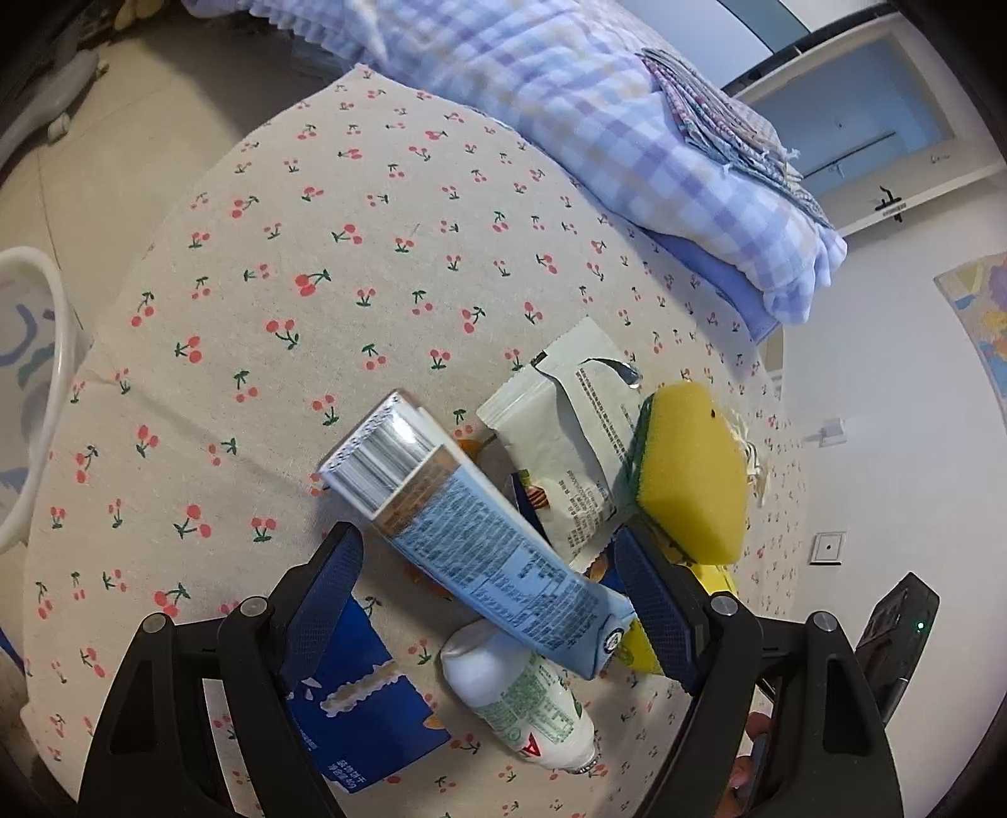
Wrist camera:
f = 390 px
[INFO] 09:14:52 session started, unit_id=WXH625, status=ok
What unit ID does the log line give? WXH625
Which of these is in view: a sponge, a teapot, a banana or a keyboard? Sponge
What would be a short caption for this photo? Gripper above household items on a patterned cloth
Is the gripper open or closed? Open
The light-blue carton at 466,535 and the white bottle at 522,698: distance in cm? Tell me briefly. Straight line: 10.2 centimeters.
